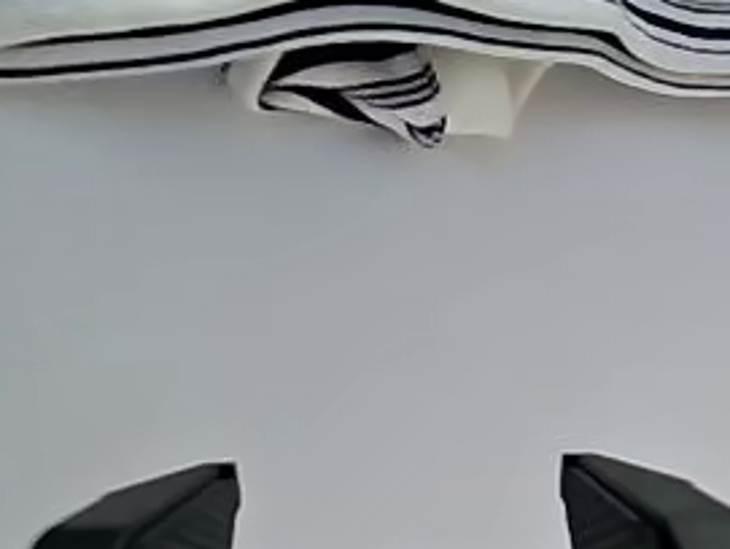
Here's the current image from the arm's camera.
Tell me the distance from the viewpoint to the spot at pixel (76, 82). Approximately 16.3 centimeters.
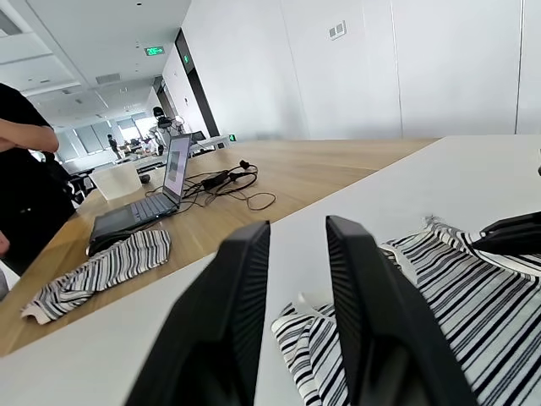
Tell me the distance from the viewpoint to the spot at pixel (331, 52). Approximately 134.1 centimeters.
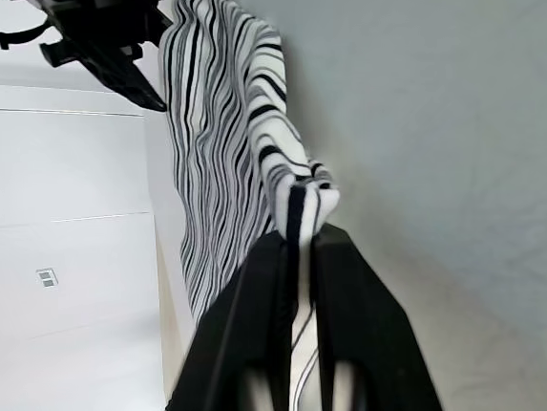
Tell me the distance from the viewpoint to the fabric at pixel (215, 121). Approximately 18.6 centimeters.
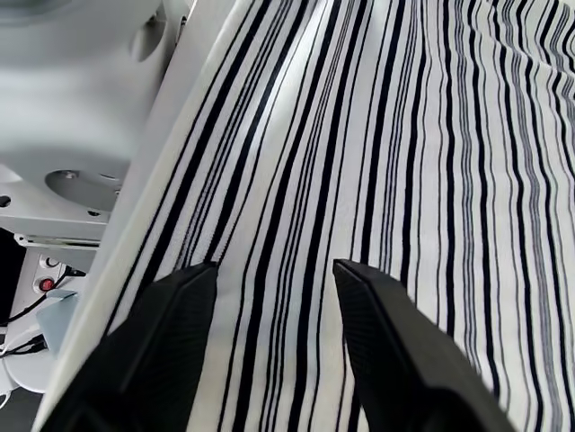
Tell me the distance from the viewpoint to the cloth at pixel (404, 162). Approximately 15.0 centimeters.
